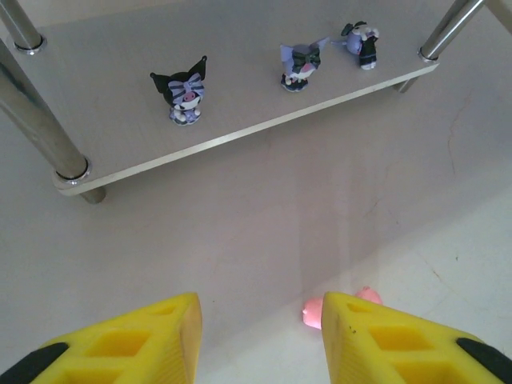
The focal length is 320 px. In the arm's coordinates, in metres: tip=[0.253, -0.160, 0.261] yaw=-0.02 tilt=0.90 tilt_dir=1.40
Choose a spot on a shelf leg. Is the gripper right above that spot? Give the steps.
Shelf leg: at (461, 12)
Where the gripper would land: (216, 329)
Gap right in the image ≈ 0.264 m
Gap up in the image ≈ 0.338 m
Image right, in the arm's axes = (cos(yaw), sin(yaw)) = (cos(-0.02), sin(-0.02)) = (1.000, -0.020)
Image up, in the arm's axes = (-sin(yaw), cos(yaw)) = (0.020, 1.000)
Move = gap right * image right + gap up * image up = 0.264 * (1.000, -0.020) + 0.338 * (0.020, 1.000) = (0.271, 0.333) m
New position = tip + move = (0.253, -0.160) + (0.271, 0.333) = (0.524, 0.173) m
Distance to move = sqrt(0.271^2 + 0.333^2) = 0.429 m
Lined up (within 0.02 m)? 0.429 >= 0.02, so no
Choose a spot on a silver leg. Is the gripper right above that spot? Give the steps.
Silver leg: at (22, 103)
Where the gripper would land: (216, 329)
Gap right in the image ≈ -0.134 m
Gap up in the image ≈ 0.123 m
Image right, in the arm's axes = (cos(yaw), sin(yaw)) = (cos(-0.02), sin(-0.02)) = (1.000, -0.020)
Image up, in the arm's axes = (-sin(yaw), cos(yaw)) = (0.020, 1.000)
Move = gap right * image right + gap up * image up = -0.134 * (1.000, -0.020) + 0.123 * (0.020, 1.000) = (-0.132, 0.126) m
New position = tip + move = (0.253, -0.160) + (-0.132, 0.126) = (0.121, -0.034) m
Distance to move = sqrt((-0.132)^2 + 0.126^2) = 0.182 m
Lined up (within 0.02 m)? 0.182 >= 0.02, so no
